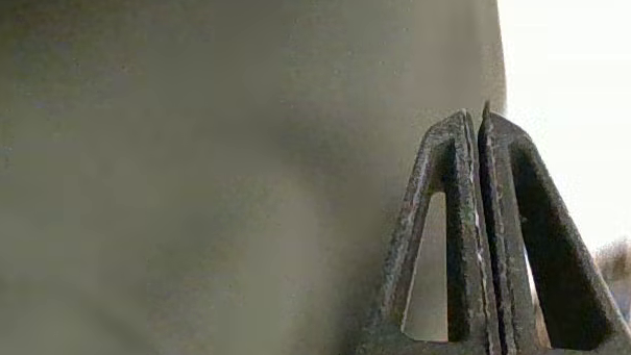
the spot at pixel [305, 176] depth from viewpoint:
0.24 meters
estimated depth of the spot at pixel [55, 201]:
0.19 meters
the spot at pixel [74, 55] depth from viewpoint:
0.19 meters
range the spot at pixel [287, 127] to the spot at pixel [55, 201]:
0.07 meters
estimated depth of the spot at pixel [219, 36]:
0.21 meters
